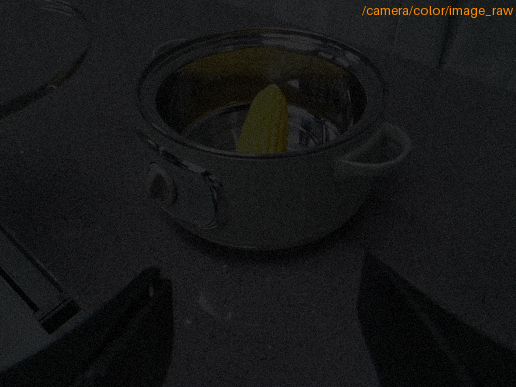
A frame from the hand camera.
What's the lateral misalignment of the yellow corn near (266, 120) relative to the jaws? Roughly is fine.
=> Right by 6 millimetres
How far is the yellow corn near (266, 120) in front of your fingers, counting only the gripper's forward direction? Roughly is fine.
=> 303 millimetres
